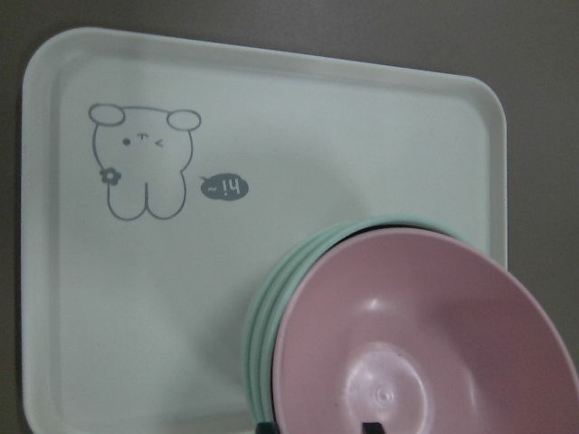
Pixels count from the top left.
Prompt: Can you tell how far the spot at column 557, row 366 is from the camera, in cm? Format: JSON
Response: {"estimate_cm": 20.3}

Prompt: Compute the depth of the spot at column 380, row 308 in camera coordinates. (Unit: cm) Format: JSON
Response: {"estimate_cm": 22.5}

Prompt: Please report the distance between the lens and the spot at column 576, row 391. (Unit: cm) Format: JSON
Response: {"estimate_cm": 19.7}

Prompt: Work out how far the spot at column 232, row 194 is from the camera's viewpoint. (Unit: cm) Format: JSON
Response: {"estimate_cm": 25.3}

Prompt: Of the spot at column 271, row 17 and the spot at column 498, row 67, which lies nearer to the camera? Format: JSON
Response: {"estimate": "spot at column 271, row 17"}

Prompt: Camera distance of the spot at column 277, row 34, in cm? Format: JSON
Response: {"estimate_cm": 26.5}

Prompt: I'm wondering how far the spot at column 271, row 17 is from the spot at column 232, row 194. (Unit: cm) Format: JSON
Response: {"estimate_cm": 11.5}

